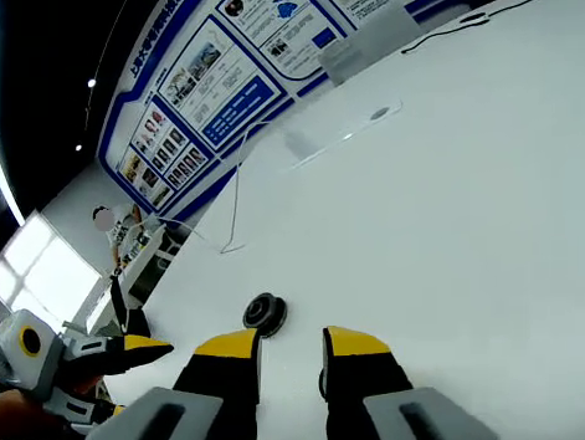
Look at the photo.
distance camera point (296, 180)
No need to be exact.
48 cm.
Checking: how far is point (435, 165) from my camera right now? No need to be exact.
23 cm.
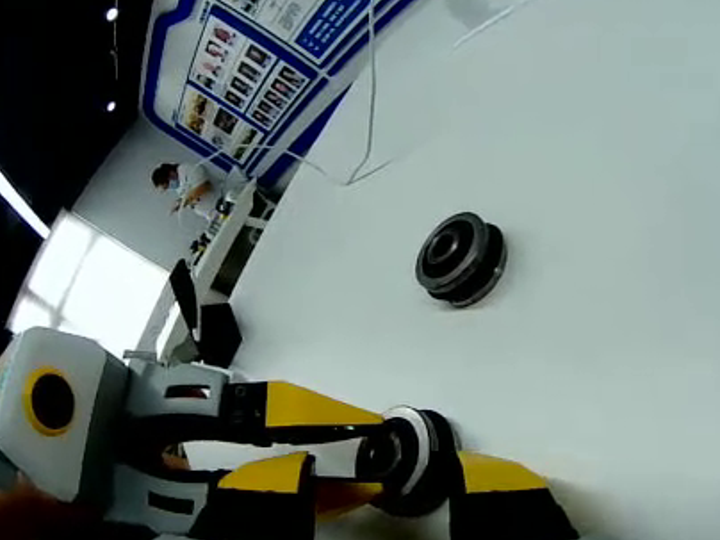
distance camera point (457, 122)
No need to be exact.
28 cm.
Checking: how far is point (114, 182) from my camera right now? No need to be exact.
351 cm.
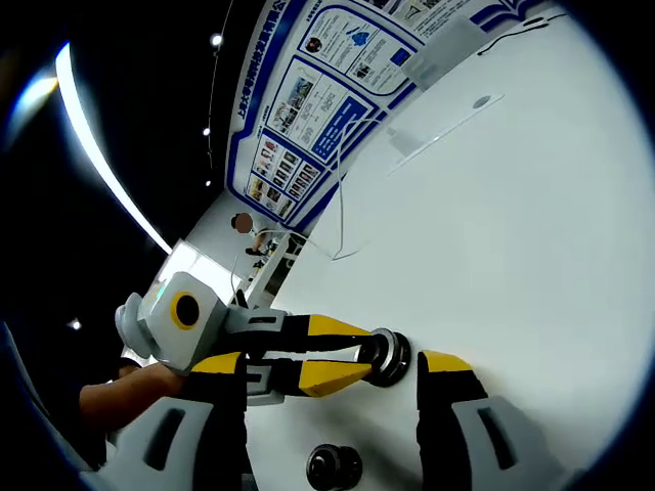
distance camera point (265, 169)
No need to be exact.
313 cm.
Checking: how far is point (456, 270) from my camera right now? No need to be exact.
14 cm.
